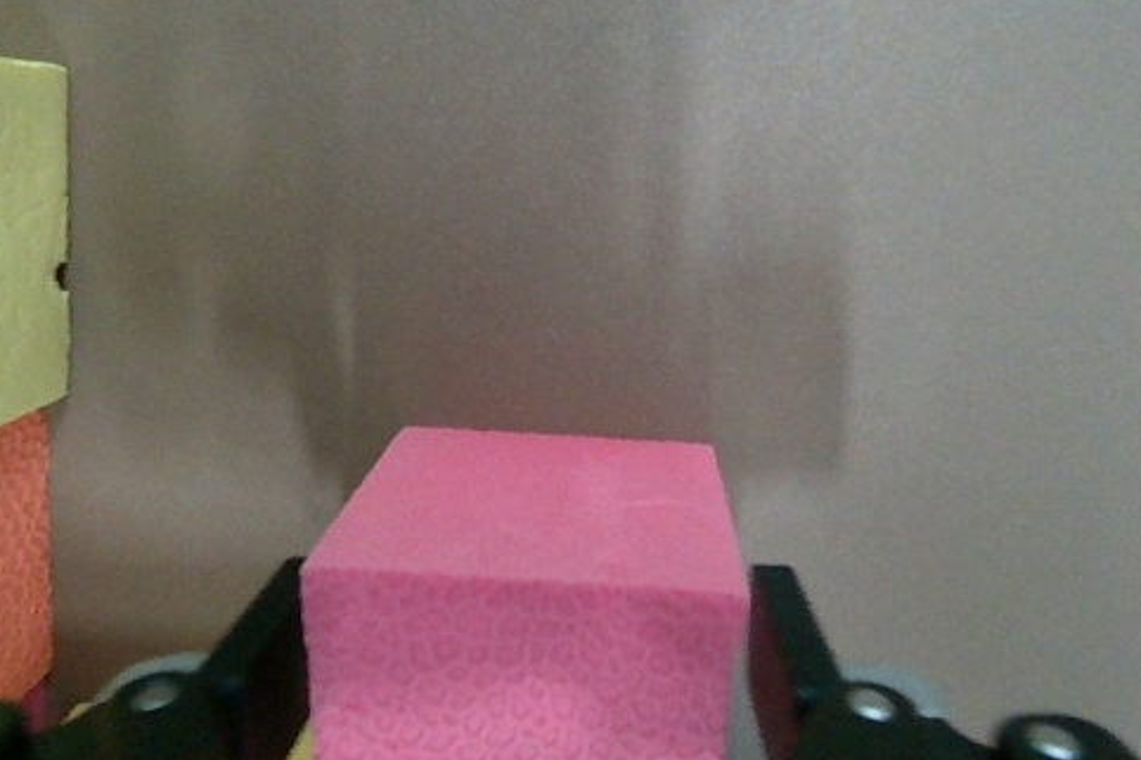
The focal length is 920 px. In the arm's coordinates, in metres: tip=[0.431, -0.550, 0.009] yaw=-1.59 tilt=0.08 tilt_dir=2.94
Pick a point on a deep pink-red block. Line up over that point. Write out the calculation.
Deep pink-red block: pixel (519, 604)
Spot straight below the gripper: (539, 629)
Gap right in the image: about 0.001 m
Gap up in the image: about 0.023 m
Image right, in the arm's axes = (cos(yaw), sin(yaw)) = (cos(-1.59), sin(-1.59)) = (-0.019, -1.000)
Image up, in the arm's axes = (-sin(yaw), cos(yaw)) = (1.000, -0.019)
Move = gap right * image right + gap up * image up = 0.001 * (-0.019, -1.000) + 0.023 * (1.000, -0.019) = (0.023, -0.001) m
Target = tip + move = (0.431, -0.550) + (0.023, -0.001) = (0.454, -0.551) m
Distance to move = sqrt(0.023^2 + (-0.001)^2) = 0.023 m
Lined up before the move (within 0.02 m)? 0.023 >= 0.02, so no
